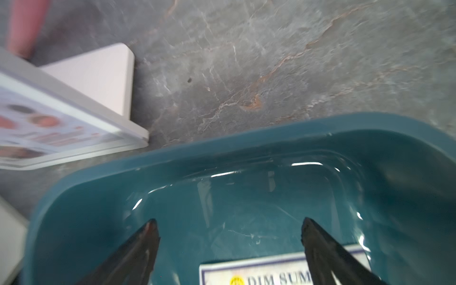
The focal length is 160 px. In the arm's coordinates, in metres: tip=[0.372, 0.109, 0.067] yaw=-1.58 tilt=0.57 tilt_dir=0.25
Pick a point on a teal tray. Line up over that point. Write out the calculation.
Teal tray: pixel (263, 192)
Going straight down, the gripper lands at: (238, 203)
Gap right in the image ≈ 0.023 m
Gap up in the image ≈ 0.010 m
Image right, in the arm's axes = (cos(yaw), sin(yaw)) = (cos(-1.58), sin(-1.58)) = (-0.009, -1.000)
Image up, in the arm's axes = (-sin(yaw), cos(yaw)) = (1.000, -0.009)
Move = gap right · image right + gap up · image up = 0.023 · (-0.009, -1.000) + 0.010 · (1.000, -0.009) = (0.010, -0.023) m
Goal = tip + move = (0.372, 0.109) + (0.010, -0.023) = (0.382, 0.086) m
Length of the move = √(0.010² + (-0.023)²) = 0.025 m
Lined up already (within 0.02 m)? 0.025 ≥ 0.02, so no
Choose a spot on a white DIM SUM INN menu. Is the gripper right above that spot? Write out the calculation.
White DIM SUM INN menu: pixel (284, 269)
Going straight down, the gripper lands at: (238, 203)
Gap right in the image ≈ 0.038 m
Gap up in the image ≈ -0.049 m
Image right, in the arm's axes = (cos(yaw), sin(yaw)) = (cos(-1.58), sin(-1.58)) = (-0.009, -1.000)
Image up, in the arm's axes = (-sin(yaw), cos(yaw)) = (1.000, -0.009)
Move = gap right · image right + gap up · image up = 0.038 · (-0.009, -1.000) + (-0.049) · (1.000, -0.009) = (-0.049, -0.038) m
Goal = tip + move = (0.372, 0.109) + (-0.049, -0.038) = (0.323, 0.071) m
Length of the move = √((-0.049)² + (-0.038)²) = 0.062 m
Lined up (within 0.02 m)? 0.062 ≥ 0.02, so no
